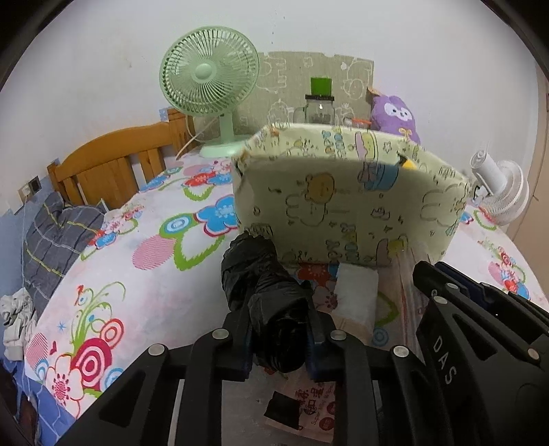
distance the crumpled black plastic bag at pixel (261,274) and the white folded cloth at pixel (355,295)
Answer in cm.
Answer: ~6.8 cm
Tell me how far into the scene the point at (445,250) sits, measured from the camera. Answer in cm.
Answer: ~15.2 cm
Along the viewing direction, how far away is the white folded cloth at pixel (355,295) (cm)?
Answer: ~13.6 cm
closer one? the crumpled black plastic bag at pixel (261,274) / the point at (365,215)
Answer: the crumpled black plastic bag at pixel (261,274)
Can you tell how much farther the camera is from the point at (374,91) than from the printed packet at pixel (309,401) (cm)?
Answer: ~36.4 cm
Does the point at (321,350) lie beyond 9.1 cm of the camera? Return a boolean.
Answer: false
